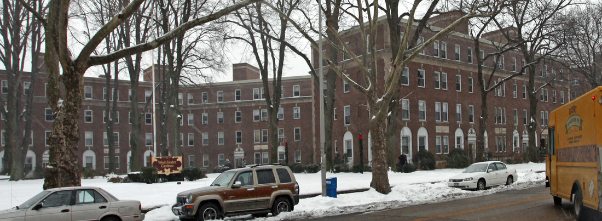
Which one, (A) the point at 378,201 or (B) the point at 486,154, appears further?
(B) the point at 486,154

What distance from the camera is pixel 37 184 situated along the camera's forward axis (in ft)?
104

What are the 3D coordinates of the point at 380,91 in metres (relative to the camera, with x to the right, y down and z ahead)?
(6.69, -1.62, 45.66)

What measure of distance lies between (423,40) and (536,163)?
14.7m

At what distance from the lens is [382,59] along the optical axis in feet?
151

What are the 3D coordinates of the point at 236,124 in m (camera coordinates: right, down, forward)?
(-8.69, 1.92, 72.13)

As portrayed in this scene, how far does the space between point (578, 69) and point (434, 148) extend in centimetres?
1464

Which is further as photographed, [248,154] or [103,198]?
[248,154]

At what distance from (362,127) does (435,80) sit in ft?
28.3

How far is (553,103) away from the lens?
6647cm

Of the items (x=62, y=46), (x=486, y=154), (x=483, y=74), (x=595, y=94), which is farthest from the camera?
(x=483, y=74)

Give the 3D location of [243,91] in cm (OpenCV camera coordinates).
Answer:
(-778, -260, 7258)

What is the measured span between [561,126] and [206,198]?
382 inches

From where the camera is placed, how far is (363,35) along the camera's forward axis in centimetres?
2278

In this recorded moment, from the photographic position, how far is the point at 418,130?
4877 cm

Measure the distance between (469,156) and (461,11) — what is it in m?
29.6

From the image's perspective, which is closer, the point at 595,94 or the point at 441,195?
the point at 595,94

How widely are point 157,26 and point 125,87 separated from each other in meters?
36.0

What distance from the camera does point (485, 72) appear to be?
56.7 metres

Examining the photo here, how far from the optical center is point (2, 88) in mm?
58234

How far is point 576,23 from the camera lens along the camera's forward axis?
39153mm

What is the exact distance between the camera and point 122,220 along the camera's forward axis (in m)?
13.3

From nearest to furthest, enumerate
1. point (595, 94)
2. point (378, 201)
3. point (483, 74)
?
point (595, 94), point (378, 201), point (483, 74)
